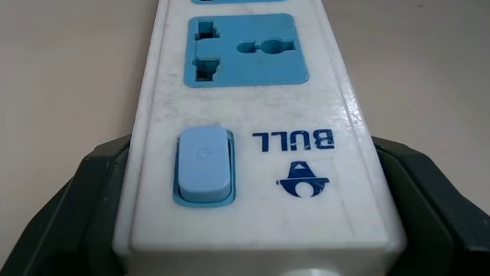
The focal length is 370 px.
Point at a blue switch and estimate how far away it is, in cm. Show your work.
Pixel: (205, 165)
Edge pixels: (177, 166), (230, 163)
Apparent size = √((230 − 177)² + (166 − 163)²) = 53 px
Physical size ≈ 1.1 cm
Depth = focal length × physical size ÷ apparent size = 370 × 1.1 ÷ 53 = 7.7 cm
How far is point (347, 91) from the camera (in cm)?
8.9
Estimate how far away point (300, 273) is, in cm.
7.1
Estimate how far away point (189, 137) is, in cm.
7.9
